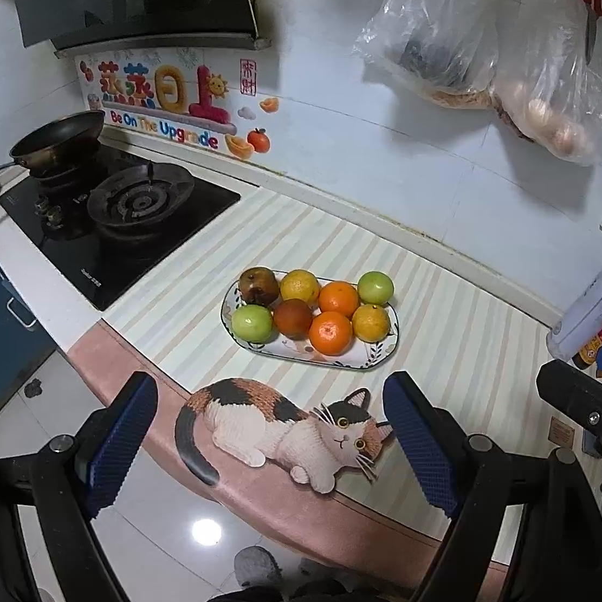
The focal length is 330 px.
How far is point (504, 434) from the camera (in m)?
0.386
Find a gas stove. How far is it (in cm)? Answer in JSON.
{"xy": [144, 217], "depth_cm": 65.1}
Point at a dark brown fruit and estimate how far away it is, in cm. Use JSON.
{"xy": [291, 317], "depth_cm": 45.8}
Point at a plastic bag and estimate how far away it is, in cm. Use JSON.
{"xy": [433, 36], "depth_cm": 27.9}
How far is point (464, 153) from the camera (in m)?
0.454
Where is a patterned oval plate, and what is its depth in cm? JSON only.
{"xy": [363, 356], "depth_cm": 47.7}
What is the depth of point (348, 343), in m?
0.459
